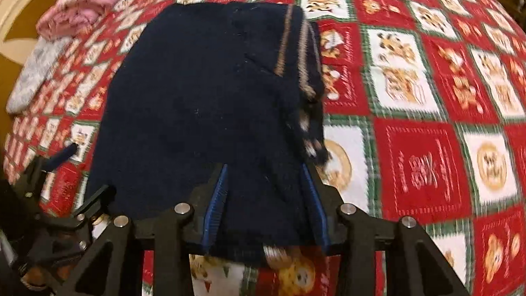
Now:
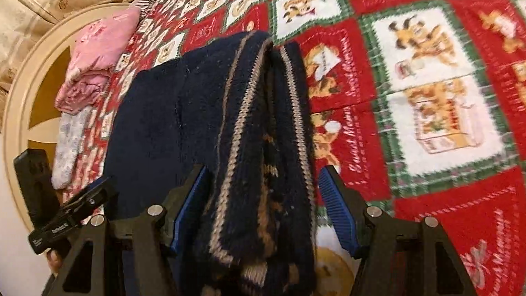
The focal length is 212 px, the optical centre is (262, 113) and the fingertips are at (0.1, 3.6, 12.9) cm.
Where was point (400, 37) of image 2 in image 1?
[383, 42]
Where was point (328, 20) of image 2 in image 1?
[339, 19]
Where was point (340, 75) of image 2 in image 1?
[342, 49]
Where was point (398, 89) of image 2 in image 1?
[377, 65]
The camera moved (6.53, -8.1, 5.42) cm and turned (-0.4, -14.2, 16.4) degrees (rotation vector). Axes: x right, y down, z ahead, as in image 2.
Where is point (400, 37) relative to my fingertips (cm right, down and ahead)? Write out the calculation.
Match in image 1: (383, 42)
Lens distortion: too large to triangulate
Depth by eye ≈ 13.3 cm
Right of the camera ≈ 10.8 cm
Down from the camera ≈ -6.0 cm
Offset = (right, down, depth) - fingertips = (10.8, -6.0, 13.3) - (0.1, 3.6, 12.9) = (10.7, -9.6, 0.4) cm
Between the fingers? no
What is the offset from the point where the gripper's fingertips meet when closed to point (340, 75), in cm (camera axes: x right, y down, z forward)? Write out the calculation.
Match in image 1: (342, 49)
Lens distortion: too large to triangulate
Depth by eye ≈ 15.1 cm
Right of the camera ≈ 5.9 cm
Down from the camera ≈ -2.9 cm
Offset = (right, down, depth) - fingertips = (5.9, -2.9, 15.1) - (0.1, 3.6, 12.9) = (5.8, -6.5, 2.2) cm
Between the fingers? no
